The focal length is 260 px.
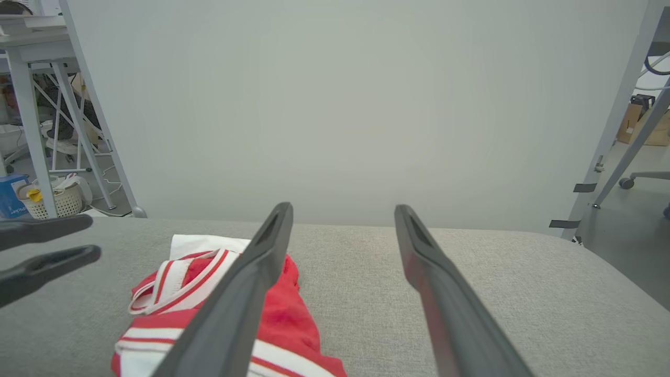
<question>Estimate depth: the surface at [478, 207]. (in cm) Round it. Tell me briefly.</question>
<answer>Its depth is about 53 cm.</answer>
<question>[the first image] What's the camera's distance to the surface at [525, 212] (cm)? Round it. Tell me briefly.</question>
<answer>Around 52 cm.</answer>
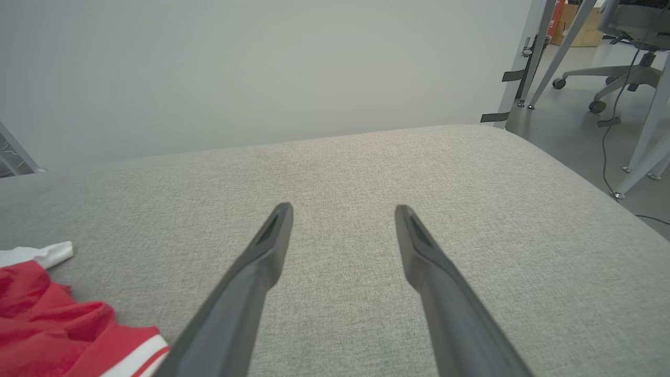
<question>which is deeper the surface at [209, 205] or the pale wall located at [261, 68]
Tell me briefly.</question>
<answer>Probably the pale wall located at [261, 68].</answer>
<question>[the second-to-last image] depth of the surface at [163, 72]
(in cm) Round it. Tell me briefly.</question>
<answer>Roughly 55 cm from the viewpoint.</answer>
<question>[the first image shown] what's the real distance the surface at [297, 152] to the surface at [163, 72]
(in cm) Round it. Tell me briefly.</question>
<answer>Straight line: 34 cm.</answer>
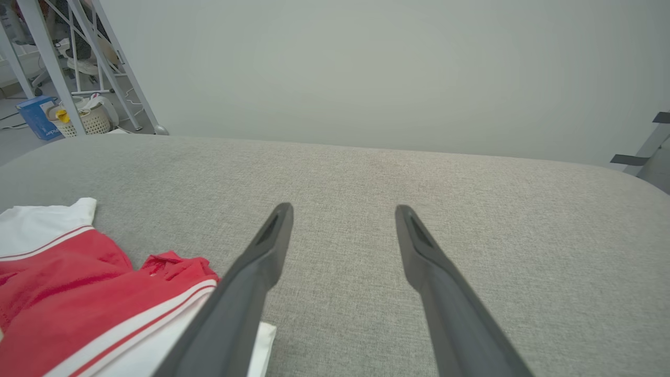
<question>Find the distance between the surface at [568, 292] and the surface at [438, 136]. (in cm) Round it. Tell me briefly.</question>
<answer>~36 cm</answer>
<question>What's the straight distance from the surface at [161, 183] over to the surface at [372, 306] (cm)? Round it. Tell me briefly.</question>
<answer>Estimated: 28 cm.</answer>
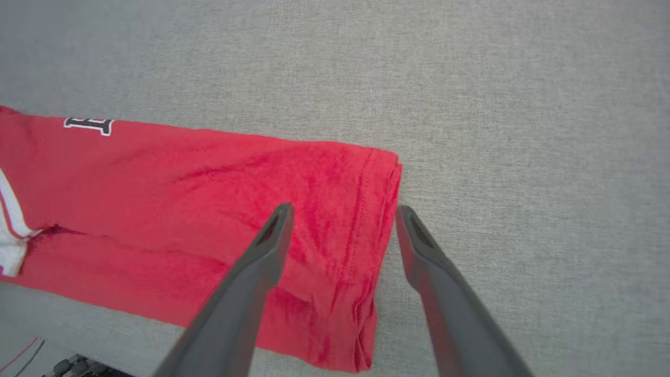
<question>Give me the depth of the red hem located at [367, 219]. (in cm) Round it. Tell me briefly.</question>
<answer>The camera is 15 cm from the red hem located at [367, 219].</answer>
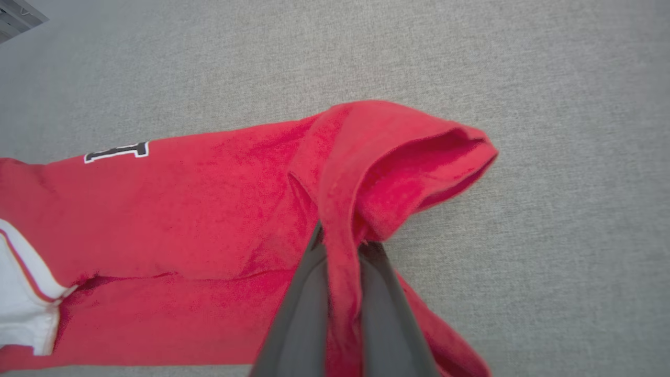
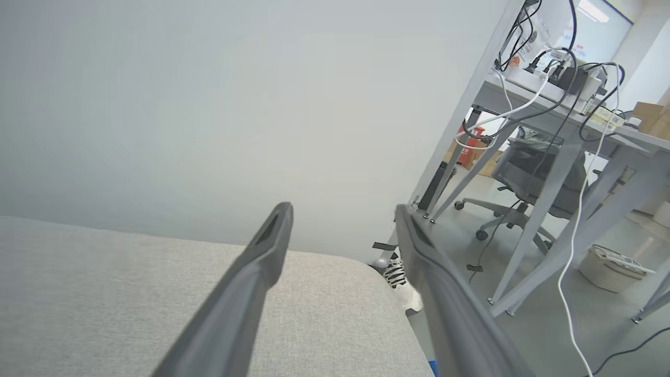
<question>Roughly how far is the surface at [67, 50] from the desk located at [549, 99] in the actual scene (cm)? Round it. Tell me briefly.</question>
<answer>approx 89 cm</answer>
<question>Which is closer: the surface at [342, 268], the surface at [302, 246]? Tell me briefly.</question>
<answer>It's the surface at [342, 268].</answer>
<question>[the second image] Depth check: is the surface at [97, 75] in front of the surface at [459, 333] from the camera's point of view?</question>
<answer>No</answer>
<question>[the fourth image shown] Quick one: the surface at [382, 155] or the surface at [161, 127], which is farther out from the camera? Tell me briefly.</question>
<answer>It's the surface at [161, 127].</answer>
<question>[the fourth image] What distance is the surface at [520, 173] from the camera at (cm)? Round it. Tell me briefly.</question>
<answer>It's about 15 cm away.</answer>
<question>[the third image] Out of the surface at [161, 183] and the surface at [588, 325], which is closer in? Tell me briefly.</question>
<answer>I'd say the surface at [588, 325].</answer>
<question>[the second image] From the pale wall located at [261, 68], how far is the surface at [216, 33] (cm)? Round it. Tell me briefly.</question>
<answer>They're about 9 cm apart.</answer>
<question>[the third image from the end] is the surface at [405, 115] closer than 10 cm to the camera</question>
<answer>No</answer>
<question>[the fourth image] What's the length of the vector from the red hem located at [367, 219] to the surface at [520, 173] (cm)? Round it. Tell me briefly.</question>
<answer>roughly 10 cm</answer>
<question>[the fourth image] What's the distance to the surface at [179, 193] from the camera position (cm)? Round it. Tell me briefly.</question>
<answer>It's roughly 18 cm from the lens.</answer>
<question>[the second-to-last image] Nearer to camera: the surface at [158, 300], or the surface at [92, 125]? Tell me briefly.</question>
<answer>That would be the surface at [158, 300].</answer>
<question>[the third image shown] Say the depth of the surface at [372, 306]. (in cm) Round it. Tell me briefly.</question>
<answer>Roughly 18 cm.</answer>
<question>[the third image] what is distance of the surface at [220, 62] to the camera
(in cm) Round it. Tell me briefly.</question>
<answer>Approximately 54 cm.</answer>
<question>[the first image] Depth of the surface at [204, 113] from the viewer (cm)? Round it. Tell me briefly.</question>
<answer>Roughly 57 cm.</answer>
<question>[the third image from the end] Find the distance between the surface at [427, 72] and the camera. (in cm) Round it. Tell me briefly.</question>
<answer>Close to 17 cm.</answer>
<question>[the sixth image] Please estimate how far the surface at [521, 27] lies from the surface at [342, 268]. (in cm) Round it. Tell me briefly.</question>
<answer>Close to 58 cm.</answer>
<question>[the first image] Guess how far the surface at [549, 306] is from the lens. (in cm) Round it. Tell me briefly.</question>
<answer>27 cm from the camera.</answer>
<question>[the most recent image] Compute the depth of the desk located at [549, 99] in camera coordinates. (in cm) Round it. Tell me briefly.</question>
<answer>54 cm or so.</answer>
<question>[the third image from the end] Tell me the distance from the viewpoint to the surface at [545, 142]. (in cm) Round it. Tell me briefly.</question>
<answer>About 15 cm.</answer>
